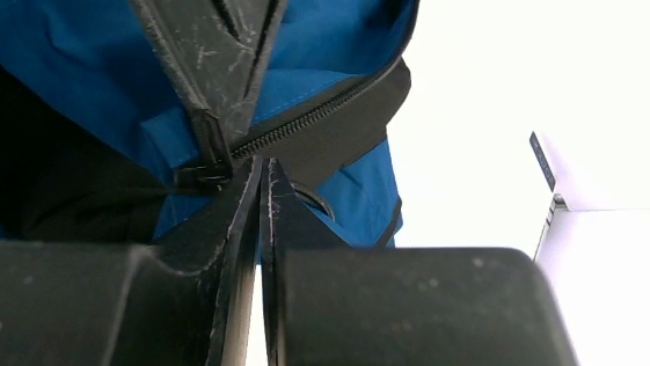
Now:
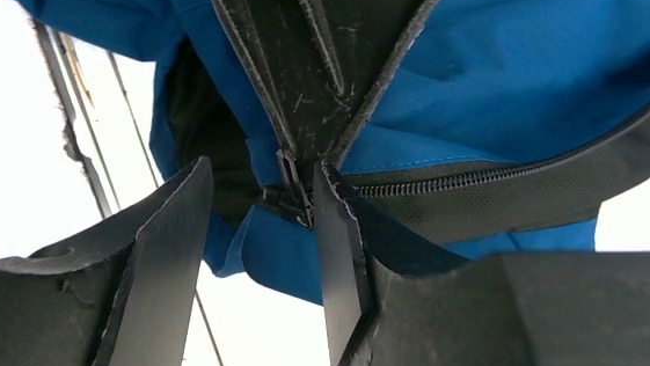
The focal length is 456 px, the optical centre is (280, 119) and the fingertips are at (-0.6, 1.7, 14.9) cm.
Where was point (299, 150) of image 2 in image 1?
[212, 108]
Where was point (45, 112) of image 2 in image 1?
out of view
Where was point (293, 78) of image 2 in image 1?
[190, 31]
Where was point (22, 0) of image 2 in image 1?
out of view
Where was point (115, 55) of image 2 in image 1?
out of view
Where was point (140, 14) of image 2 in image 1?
out of view
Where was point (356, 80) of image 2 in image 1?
[252, 19]
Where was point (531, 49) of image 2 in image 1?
out of view
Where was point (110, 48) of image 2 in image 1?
out of view
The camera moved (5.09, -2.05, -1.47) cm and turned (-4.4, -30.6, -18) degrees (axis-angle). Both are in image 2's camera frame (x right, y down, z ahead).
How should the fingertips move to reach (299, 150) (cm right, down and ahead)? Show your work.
Same point in image 1: (212, 108)
Lens distortion: small
Corrected for the turn = (212, 108) rotated by (4.4, 30.6, 18) degrees = (475, 89)
Shift in x = 475 - 299 = 176 px
Pixels from centre = 475 - 280 = 195 px
Depth = (focal length * move right - pixels from centre * move ahead) / shift = (456 * 5.09 - 195 * (-1.47)) / 176 = (2321.04 - (-286.65)) / 176 = 2607.69 / 176 = 14.8 cm
Right of the camera = (x - centre x) * depth / focal length = (299 - 280) * 14.8 / 456 = 0.6 cm
Down from the camera = (y - centre y) * depth / focal length = (150 - 119) * 14.8 / 456 = 1.0 cm
Offset = (right, down, depth) - fingertips = (0.6, 1.0, 14.8) - (-0.6, 1.7, 14.9) = (1.2, -0.7, -0.1) cm
Between the fingers? yes
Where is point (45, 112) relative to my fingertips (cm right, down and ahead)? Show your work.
Same point in image 1: out of view, so can't triangulate
Estimated depth: about 29.8 cm
Right of the camera: about -15.5 cm
Down from the camera: about -0.4 cm
Offset = (right, down, depth) - fingertips = (-15.5, -0.4, 29.8) - (-0.6, 1.7, 14.9) = (-14.9, -2.1, 14.9) cm
Between the fingers? no
